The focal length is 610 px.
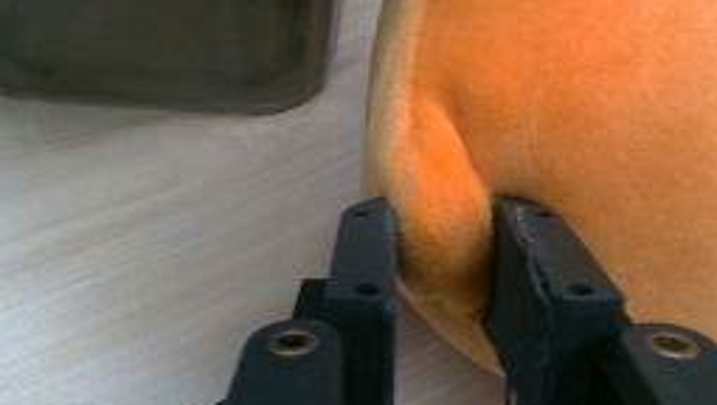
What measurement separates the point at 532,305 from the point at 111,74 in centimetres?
15.6

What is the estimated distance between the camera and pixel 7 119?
7.94 inches

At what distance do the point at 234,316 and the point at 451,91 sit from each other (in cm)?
9.4

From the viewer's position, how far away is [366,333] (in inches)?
3.00

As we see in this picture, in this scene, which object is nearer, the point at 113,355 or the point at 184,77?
the point at 113,355

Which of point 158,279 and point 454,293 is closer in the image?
point 454,293

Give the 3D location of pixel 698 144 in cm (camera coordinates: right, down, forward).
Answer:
(6.8, -1.1, 11.7)

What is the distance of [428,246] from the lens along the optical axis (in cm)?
9.9

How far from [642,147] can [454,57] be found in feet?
0.144

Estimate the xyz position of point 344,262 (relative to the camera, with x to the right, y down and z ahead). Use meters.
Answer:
(-0.002, 0.008, 0.085)

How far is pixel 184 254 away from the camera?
0.179 meters

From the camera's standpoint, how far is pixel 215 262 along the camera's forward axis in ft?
0.583

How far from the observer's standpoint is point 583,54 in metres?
0.122

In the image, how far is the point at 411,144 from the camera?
10.4 cm

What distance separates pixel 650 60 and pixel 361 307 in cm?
8.4

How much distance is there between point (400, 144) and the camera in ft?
0.343

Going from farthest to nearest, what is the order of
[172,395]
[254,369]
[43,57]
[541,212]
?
[43,57] → [172,395] → [541,212] → [254,369]

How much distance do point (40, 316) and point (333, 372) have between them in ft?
0.426

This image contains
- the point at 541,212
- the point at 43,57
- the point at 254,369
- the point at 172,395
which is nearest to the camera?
the point at 254,369

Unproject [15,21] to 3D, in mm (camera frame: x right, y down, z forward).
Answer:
(-93, -49, 171)

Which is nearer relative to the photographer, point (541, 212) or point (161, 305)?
point (541, 212)

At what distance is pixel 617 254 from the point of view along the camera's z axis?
0.106m

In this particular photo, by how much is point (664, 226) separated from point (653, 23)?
0.144 ft
